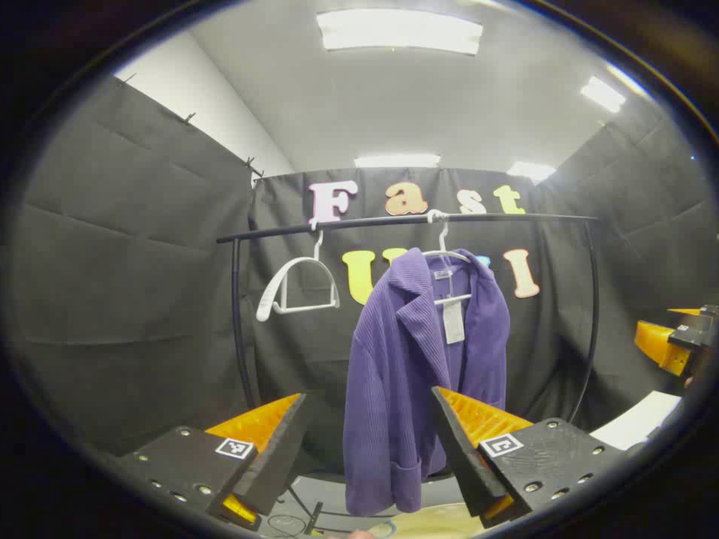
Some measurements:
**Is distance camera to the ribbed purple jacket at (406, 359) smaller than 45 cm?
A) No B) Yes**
B

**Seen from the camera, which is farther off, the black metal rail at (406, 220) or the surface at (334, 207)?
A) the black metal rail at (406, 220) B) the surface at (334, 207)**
B

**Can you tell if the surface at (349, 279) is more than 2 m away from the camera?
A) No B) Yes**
A

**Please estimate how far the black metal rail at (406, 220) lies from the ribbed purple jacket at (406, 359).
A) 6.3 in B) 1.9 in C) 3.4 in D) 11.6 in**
D

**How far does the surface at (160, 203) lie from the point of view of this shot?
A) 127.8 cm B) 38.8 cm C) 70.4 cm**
C

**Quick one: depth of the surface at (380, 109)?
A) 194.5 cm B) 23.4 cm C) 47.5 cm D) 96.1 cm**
A

